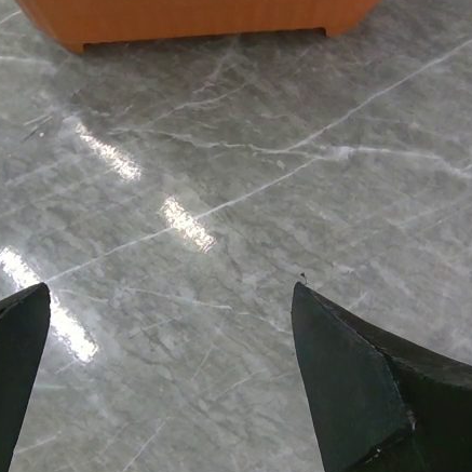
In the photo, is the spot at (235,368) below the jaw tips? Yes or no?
Yes
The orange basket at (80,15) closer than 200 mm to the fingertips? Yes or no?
No
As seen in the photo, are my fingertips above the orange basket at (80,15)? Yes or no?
No
